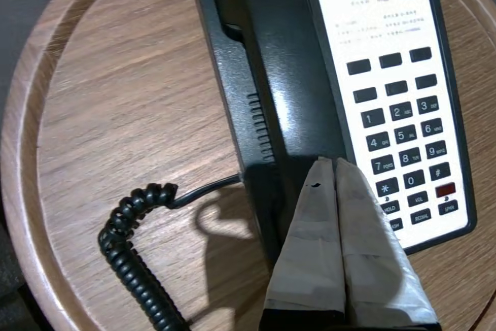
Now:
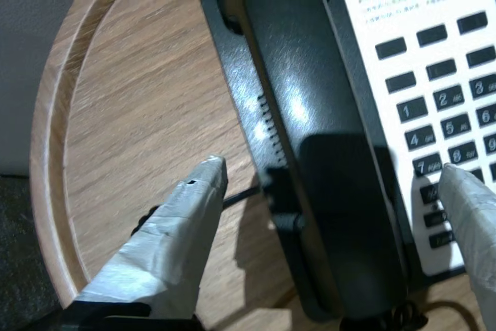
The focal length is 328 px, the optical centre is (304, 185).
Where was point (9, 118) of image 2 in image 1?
out of view
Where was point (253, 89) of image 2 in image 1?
[243, 89]
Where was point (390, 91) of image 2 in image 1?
[356, 101]
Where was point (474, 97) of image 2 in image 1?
[420, 113]
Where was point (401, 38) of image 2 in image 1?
[367, 60]
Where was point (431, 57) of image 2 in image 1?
[389, 77]
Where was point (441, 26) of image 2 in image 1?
[398, 54]
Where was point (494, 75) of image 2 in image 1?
[435, 97]
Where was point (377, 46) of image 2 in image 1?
[347, 64]
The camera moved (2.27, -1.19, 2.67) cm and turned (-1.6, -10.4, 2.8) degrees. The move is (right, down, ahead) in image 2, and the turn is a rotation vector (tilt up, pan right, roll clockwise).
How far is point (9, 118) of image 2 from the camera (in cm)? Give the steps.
Same point in image 1: out of view, so can't triangulate
Depth ≈ 46.1 cm
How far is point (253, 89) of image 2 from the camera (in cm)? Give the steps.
Same point in image 1: (243, 89)
Lens distortion: small
With the camera's turn undone = (243, 89) rotated by (1.6, 10.4, -2.8) degrees = (298, 82)
Parallax in x = 298 − 253 = 45 px
Pixels from centre = 298 − 304 = -6 px
Depth = (focal length × move right − pixels from centre × move ahead) / parallax = (328 × 2.27 − (-6) × 2.67) / 45 = (744.56 − (-16.02)) / 45 = 760.58 / 45 = 16.9 cm
